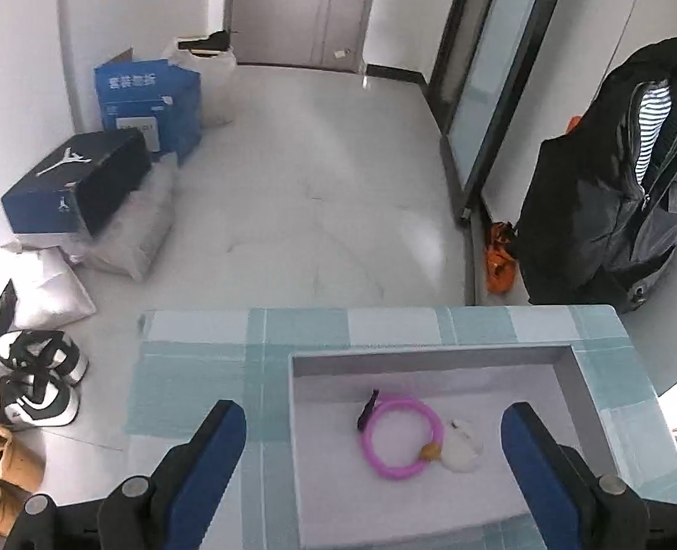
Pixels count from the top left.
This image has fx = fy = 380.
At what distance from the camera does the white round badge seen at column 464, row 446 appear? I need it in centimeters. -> 22 cm.
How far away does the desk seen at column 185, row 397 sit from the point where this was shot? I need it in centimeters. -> 23 cm.
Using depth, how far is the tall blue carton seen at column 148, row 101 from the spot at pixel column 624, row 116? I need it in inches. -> 46 in.
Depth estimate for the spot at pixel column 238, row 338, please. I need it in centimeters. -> 26 cm.
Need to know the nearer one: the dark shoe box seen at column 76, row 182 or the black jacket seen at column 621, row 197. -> The black jacket.
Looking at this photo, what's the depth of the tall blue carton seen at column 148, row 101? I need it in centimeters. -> 98 cm.
